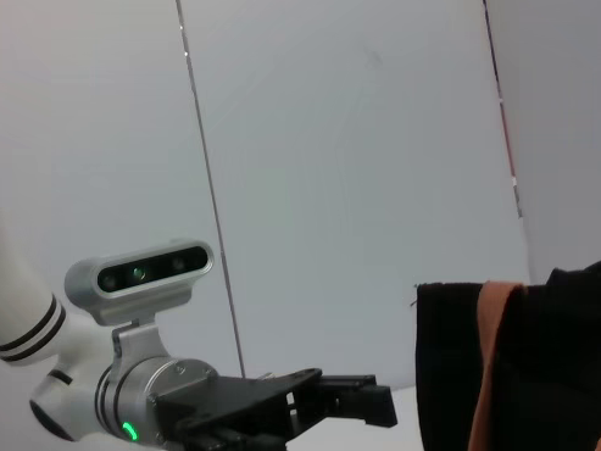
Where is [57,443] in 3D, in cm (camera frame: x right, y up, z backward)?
(-26.8, -24.1, -82.7)

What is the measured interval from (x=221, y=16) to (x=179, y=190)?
0.21 m

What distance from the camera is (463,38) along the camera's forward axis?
0.93m

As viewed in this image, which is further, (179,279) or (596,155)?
(596,155)

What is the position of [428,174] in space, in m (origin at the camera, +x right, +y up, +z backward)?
(0.162, 0.064, -0.934)

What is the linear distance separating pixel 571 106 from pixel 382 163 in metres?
0.23

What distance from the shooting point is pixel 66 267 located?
0.83 meters

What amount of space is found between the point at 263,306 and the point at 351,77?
0.30m

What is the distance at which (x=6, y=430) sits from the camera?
0.81m

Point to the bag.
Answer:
(554,402)

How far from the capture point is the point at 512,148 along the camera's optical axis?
957 millimetres

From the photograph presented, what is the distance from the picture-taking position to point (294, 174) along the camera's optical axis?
890mm

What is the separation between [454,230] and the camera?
3.108ft

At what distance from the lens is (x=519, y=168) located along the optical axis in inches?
37.62

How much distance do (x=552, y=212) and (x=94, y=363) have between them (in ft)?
1.98

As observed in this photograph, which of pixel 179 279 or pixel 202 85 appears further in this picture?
pixel 202 85

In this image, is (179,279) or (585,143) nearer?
(179,279)

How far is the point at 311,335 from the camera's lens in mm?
905
